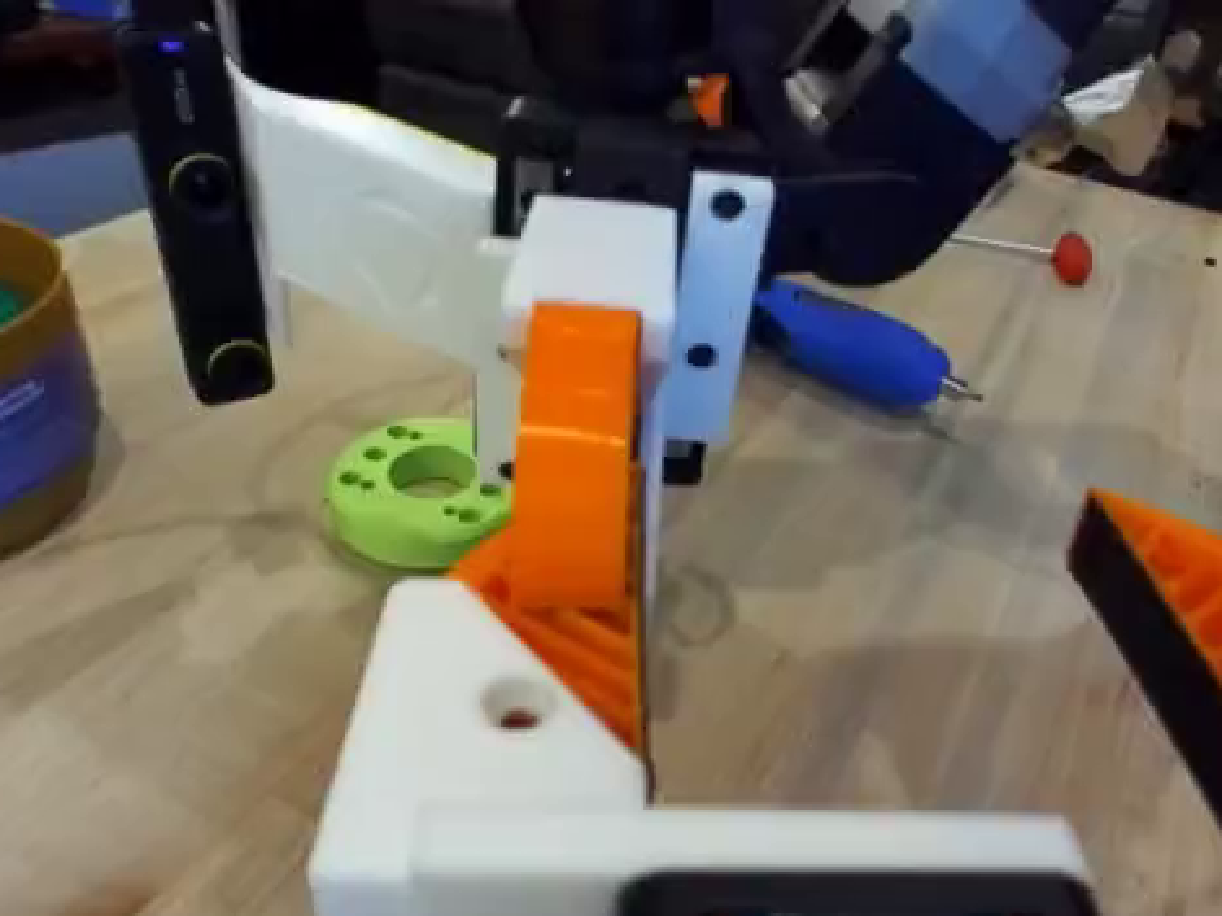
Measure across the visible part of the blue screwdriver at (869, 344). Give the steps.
Actual size ≈ 4.7 cm
Edge pixels: (848, 392), (884, 314)
Size in the image = sqrt((884 - 848)^2 + (392 - 314)^2) = 86 px
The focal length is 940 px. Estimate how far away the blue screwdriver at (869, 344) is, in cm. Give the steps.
Depth = focal length * actual size / size in the image = 940 * 4.7 / 86 = 51.4 cm
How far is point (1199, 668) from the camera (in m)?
0.135
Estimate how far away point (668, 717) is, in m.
0.351
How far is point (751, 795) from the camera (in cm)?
32.8
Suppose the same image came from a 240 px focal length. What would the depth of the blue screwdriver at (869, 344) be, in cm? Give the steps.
Depth = focal length * actual size / size in the image = 240 * 4.7 / 86 = 13.1 cm
